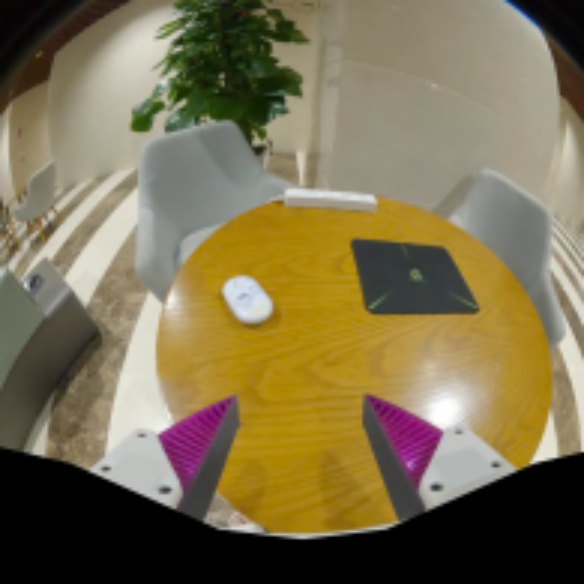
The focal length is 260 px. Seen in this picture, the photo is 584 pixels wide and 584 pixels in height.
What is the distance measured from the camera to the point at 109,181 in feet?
9.560

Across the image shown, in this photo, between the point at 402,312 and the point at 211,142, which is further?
the point at 211,142

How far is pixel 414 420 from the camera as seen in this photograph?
0.110 metres

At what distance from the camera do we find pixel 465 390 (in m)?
0.308

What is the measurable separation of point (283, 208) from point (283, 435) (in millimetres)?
516

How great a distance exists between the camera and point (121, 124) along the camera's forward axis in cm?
255.9

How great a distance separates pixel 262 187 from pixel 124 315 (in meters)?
1.075

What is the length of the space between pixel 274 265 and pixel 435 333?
310 mm

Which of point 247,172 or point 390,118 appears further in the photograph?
point 247,172

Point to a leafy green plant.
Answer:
[226, 58]

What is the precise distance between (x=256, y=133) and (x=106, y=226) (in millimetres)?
1674

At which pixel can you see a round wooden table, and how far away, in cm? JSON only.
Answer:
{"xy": [342, 372], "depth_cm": 33.7}

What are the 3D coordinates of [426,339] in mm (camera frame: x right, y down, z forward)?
(214, 75, 373)

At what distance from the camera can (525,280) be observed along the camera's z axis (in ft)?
2.857

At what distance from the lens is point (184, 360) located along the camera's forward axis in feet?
1.113

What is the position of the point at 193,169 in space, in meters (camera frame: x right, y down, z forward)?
(-0.431, -0.533, 0.990)

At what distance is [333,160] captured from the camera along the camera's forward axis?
3.216 ft

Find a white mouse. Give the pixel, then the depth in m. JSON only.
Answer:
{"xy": [247, 297], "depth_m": 0.389}

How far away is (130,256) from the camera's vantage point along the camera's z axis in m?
1.709

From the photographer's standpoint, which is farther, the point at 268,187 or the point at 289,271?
the point at 268,187
